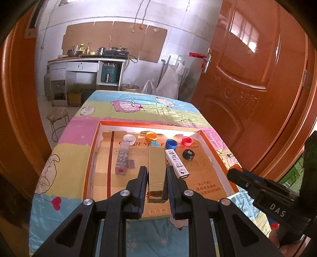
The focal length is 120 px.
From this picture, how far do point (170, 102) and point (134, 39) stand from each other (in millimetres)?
1677

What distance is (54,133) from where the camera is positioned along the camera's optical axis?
0.999 meters

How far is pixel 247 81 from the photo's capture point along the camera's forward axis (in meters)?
0.505

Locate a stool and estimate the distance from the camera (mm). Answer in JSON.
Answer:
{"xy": [58, 117], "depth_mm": 852}

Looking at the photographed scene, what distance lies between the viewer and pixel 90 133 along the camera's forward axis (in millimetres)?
281

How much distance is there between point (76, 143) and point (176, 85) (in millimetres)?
1360

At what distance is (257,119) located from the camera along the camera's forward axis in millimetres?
468

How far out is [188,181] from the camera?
0.241 m

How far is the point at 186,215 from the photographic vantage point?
6.4cm

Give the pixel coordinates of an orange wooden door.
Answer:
(257, 79)

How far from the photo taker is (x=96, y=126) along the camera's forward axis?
30.9 centimetres

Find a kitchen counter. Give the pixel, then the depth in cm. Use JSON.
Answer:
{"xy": [87, 59], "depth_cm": 109.8}

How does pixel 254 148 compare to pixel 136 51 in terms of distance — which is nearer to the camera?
pixel 254 148

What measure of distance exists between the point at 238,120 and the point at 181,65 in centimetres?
99.5

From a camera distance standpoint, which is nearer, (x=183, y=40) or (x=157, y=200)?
(x=157, y=200)

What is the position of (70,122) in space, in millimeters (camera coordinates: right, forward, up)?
(-260, 294, 49)

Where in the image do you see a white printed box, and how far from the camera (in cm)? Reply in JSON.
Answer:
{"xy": [176, 164], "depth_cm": 25.1}

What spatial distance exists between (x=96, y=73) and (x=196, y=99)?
1.290 metres

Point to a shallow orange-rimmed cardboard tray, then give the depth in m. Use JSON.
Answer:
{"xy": [91, 158], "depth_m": 0.204}

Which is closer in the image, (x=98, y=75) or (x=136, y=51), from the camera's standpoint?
(x=98, y=75)

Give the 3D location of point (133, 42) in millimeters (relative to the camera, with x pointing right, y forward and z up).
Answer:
(-385, 1465, 1540)

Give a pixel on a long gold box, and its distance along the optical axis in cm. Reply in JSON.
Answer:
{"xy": [156, 170], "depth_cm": 12.0}

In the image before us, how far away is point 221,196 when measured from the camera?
22.4 cm
